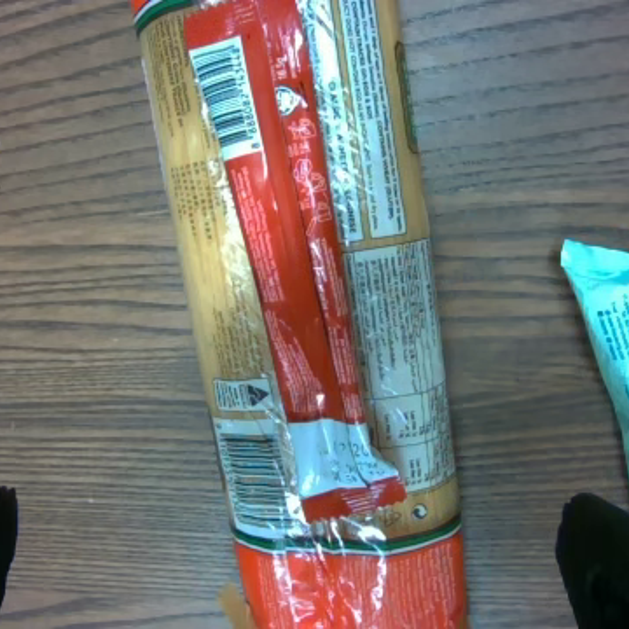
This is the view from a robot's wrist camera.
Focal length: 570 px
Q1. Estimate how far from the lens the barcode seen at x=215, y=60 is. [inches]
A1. 6.3 in

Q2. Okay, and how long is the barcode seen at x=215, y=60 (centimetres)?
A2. 3.2 cm

